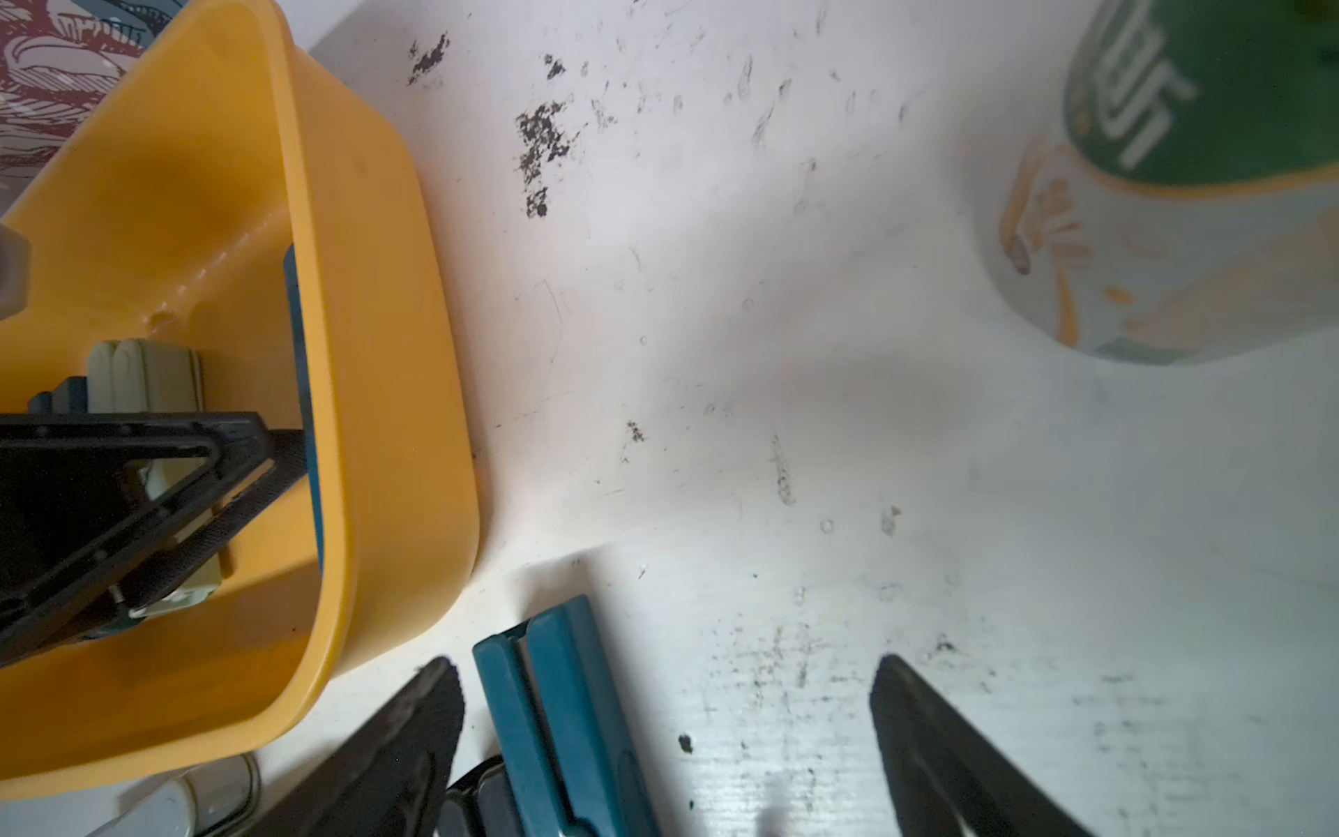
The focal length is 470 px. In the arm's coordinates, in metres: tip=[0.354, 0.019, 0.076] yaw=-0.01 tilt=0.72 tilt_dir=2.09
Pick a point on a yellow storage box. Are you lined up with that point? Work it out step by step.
Yellow storage box: pixel (230, 158)
Spot straight below the gripper: (746, 607)
Gap right in the image ≈ -0.230 m
Gap up in the image ≈ 0.176 m
Image right, in the arm's axes = (cos(yaw), sin(yaw)) = (cos(-0.01), sin(-0.01)) = (1.000, -0.010)
Image up, in the arm's axes = (-sin(yaw), cos(yaw)) = (0.010, 1.000)
Move = gap right * image right + gap up * image up = -0.230 * (1.000, -0.010) + 0.176 * (0.010, 1.000) = (-0.228, 0.178) m
Goal = tip + move = (0.354, 0.019) + (-0.228, 0.178) = (0.126, 0.197) m
Length of the move = sqrt((-0.228)^2 + 0.178^2) = 0.289 m
Lined up (within 0.02 m)? 0.289 >= 0.02, so no
